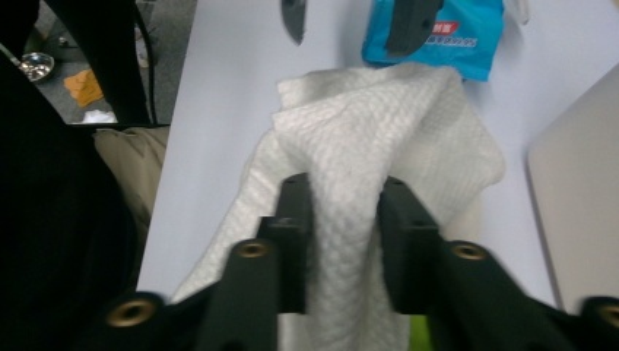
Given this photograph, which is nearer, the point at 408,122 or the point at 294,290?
the point at 294,290

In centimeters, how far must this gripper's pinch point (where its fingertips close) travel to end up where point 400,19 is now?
6.7

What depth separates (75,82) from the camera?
3.698ft

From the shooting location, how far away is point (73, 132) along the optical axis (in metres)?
0.312

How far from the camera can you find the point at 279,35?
1.108 ft

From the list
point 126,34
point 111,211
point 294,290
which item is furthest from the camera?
point 126,34

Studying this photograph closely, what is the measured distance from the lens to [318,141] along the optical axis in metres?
0.092

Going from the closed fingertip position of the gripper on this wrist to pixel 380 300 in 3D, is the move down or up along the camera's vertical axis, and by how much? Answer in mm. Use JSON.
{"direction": "down", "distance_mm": 29}

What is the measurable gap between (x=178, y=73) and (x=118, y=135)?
894 mm

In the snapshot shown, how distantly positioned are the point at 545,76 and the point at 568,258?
0.208 metres

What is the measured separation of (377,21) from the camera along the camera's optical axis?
283mm

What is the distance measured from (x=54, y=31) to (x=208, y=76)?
1.364m

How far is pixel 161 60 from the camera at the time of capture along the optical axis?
1199 millimetres

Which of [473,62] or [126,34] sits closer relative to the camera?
[473,62]

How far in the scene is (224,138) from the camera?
0.278m

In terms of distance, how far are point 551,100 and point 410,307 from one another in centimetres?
34.3

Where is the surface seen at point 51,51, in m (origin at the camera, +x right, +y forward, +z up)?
(-0.968, 1.185, 0.464)

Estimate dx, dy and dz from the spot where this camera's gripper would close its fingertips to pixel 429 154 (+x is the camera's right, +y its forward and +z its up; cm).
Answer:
(3.7, 0.8, 1.5)

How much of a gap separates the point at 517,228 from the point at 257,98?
248mm

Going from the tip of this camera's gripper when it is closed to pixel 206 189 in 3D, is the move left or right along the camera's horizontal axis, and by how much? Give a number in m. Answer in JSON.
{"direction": "left", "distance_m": 0.092}

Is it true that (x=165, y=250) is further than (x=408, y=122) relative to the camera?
Yes

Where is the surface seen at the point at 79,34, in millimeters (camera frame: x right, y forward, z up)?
(-284, 389, 174)

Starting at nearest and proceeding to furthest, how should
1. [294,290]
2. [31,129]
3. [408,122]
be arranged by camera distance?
[294,290], [408,122], [31,129]

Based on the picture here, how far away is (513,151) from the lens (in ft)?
0.935

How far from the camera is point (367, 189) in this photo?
0.288 ft

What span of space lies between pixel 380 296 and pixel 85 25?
1.499ft

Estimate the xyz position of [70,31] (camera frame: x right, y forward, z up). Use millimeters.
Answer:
(-296, 391, 179)
